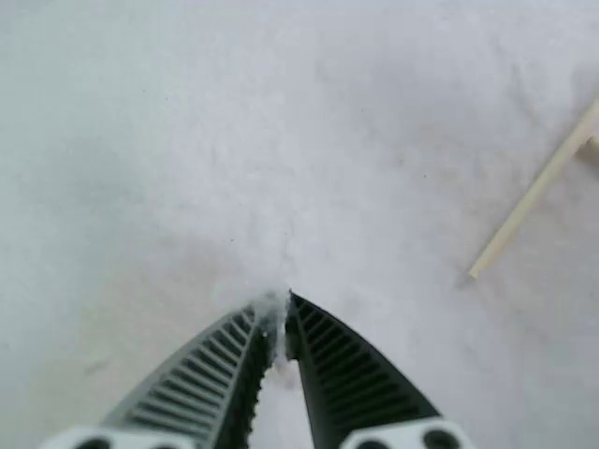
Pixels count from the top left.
Prompt: What distance separates the bare white table located at (188, 140) from the camera, in centimeters? Format: JSON
Response: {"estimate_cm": 20.0}

Prompt: What distance separates the spot at pixel (101, 397) from the camera, in centimeters? Format: JSON
Response: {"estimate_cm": 18.5}

Prompt: What distance separates the spot at pixel (109, 107) from the camera, in centimeters? Format: JSON
Response: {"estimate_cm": 21.4}

Prompt: What distance separates the spot at pixel (550, 370) from the camera, in centimeters? Format: JSON
Response: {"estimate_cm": 15.1}

Prompt: What distance separates the spot at pixel (300, 210) from the camera, in centimeters? Format: JSON
Response: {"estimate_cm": 18.2}

Prompt: What distance separates the spot at pixel (191, 433) from the camera, in centimeters? Format: JSON
Response: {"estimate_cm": 7.8}

Prompt: How far is the spot at pixel (228, 362) from me, looking through this camera, in centimeters? Format: JSON
Response: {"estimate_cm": 10.2}

Prompt: i need the depth for the spot at pixel (502, 30)
Use centimeters. Format: JSON
Response: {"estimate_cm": 17.7}

